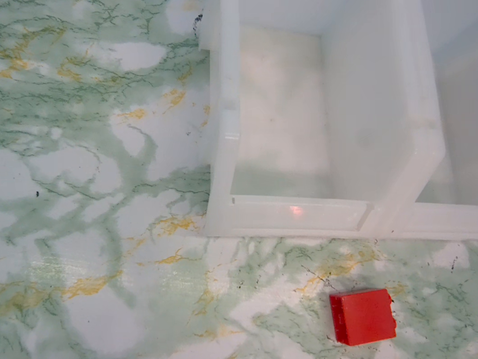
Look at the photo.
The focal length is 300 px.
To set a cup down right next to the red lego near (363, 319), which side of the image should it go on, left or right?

right

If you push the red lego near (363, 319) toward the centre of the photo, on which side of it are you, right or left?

right

